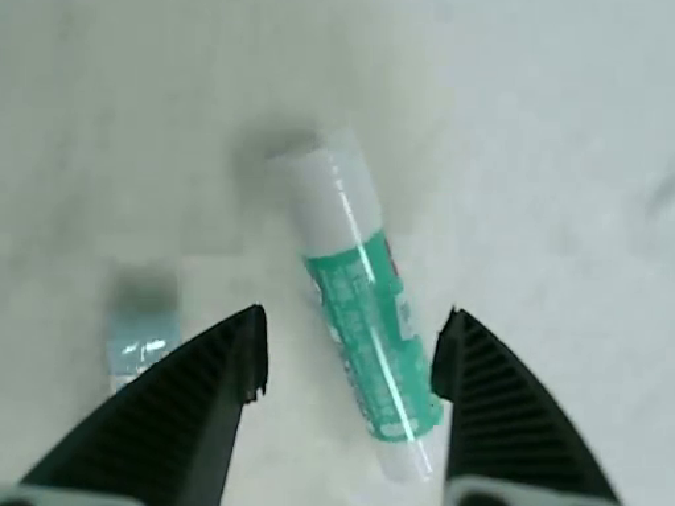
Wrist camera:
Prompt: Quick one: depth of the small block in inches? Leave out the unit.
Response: 5

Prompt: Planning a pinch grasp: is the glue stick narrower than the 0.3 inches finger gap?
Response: no

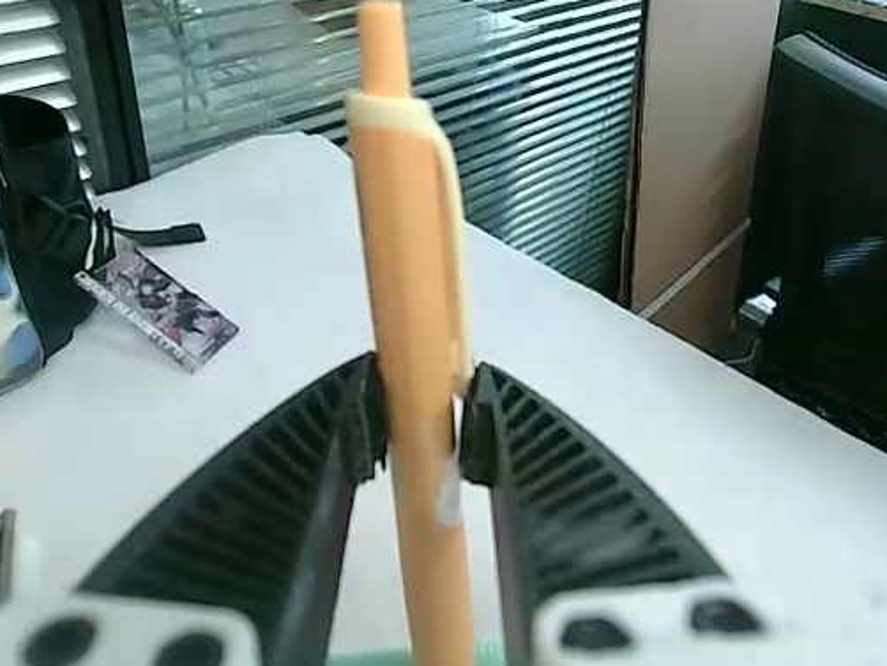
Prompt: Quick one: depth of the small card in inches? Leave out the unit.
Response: 21

